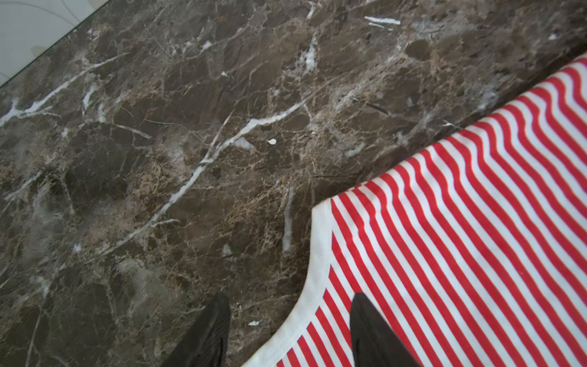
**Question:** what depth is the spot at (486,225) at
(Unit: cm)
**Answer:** Close to 14.0 cm.

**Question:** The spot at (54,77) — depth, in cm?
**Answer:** That's 22.4 cm.

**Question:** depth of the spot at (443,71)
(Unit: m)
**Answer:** Estimated at 0.156 m.

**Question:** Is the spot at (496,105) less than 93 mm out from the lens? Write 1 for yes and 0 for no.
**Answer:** 0

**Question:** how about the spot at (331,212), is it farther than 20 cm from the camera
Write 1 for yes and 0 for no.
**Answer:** 0

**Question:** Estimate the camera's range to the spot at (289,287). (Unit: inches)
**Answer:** Close to 6.2 in.

